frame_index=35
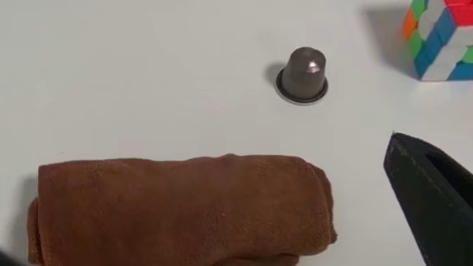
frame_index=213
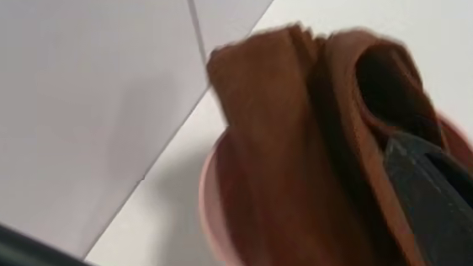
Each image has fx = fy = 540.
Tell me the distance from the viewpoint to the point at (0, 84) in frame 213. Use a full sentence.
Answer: Relative to the camera, the point at (0, 84) in frame 213 sits at a depth of 265 millimeters.
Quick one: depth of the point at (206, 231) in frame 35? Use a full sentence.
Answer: The estimated depth of the point at (206, 231) in frame 35 from the camera is 282 millimeters.
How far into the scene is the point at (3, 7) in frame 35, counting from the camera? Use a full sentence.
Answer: Seen from the camera, the point at (3, 7) in frame 35 lies at a depth of 421 millimeters.
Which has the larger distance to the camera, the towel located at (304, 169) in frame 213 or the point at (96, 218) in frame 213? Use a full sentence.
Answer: As for the towel located at (304, 169) in frame 213 and the point at (96, 218) in frame 213, the farther away is the point at (96, 218) in frame 213.
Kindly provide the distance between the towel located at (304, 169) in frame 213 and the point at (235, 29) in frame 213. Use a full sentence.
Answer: The vector from the towel located at (304, 169) in frame 213 to the point at (235, 29) in frame 213 has a length of 238 millimeters.
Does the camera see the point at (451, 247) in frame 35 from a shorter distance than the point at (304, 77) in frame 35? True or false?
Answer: True.
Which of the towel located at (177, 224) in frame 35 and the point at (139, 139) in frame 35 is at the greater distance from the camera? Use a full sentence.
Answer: In terms of distance to the camera, between the towel located at (177, 224) in frame 35 and the point at (139, 139) in frame 35 the larger belongs to the point at (139, 139) in frame 35.
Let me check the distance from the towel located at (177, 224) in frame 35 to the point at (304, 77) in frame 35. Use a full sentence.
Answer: From the towel located at (177, 224) in frame 35 to the point at (304, 77) in frame 35 it is 145 millimeters.
